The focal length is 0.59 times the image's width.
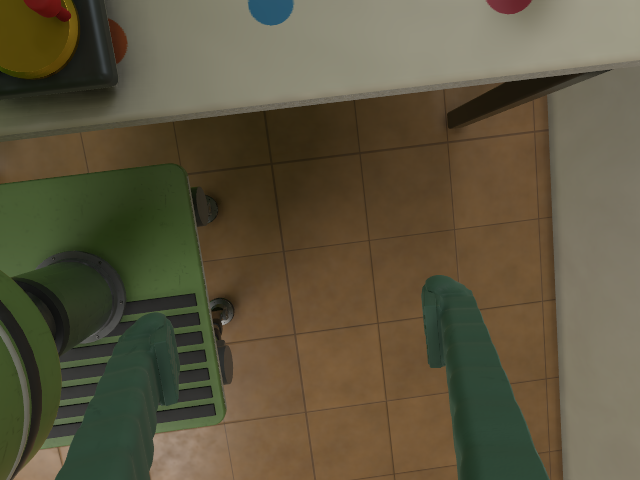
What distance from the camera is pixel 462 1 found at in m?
0.459

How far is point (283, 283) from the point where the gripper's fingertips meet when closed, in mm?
1137

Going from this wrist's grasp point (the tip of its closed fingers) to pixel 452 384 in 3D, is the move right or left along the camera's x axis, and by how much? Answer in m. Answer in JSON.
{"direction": "right", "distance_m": 0.053}

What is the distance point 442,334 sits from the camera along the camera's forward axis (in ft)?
0.592

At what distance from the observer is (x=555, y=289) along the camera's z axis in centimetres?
139.8

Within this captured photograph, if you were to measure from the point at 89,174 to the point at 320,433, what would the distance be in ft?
3.828

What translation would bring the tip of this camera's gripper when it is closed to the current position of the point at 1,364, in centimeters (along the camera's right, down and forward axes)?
(-31.3, 7.6, 16.7)

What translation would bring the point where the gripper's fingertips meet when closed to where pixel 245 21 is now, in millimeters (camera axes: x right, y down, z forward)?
(-76, -305, 224)

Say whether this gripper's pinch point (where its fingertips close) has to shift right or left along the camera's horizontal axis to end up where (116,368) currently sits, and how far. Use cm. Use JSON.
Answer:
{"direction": "left", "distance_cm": 7.5}

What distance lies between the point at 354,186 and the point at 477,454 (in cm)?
125.6

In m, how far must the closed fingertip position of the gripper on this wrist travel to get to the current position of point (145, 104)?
0.369

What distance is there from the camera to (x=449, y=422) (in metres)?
1.450

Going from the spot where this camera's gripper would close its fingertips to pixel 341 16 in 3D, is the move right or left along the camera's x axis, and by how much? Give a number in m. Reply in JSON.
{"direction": "right", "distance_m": 0.036}

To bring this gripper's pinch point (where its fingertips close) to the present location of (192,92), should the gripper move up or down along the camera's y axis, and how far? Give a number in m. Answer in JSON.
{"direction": "up", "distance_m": 0.225}

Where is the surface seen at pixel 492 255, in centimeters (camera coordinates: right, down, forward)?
(61.0, 5.5, 137.3)

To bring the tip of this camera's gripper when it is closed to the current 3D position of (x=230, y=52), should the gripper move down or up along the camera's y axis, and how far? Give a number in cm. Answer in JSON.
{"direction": "up", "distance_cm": 27.1}

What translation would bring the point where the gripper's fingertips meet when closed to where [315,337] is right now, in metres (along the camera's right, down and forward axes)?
(-0.005, 0.297, 1.157)

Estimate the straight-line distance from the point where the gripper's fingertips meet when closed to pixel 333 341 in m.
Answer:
1.205

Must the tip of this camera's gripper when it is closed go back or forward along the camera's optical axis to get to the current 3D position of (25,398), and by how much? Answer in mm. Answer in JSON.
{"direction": "forward", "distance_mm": 189}

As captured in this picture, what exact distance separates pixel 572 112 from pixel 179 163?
49.51 inches
